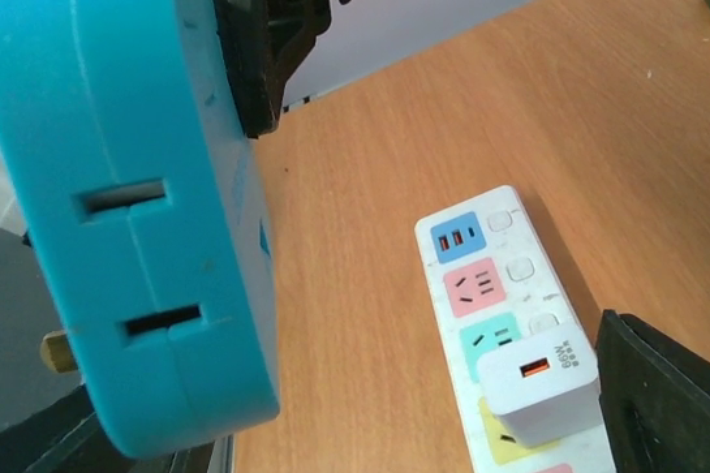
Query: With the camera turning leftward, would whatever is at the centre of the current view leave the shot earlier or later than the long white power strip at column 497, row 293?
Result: Later.
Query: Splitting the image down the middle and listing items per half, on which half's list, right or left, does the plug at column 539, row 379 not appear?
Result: Left.
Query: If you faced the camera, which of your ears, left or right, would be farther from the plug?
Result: Right.
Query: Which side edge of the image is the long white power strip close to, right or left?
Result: Right.
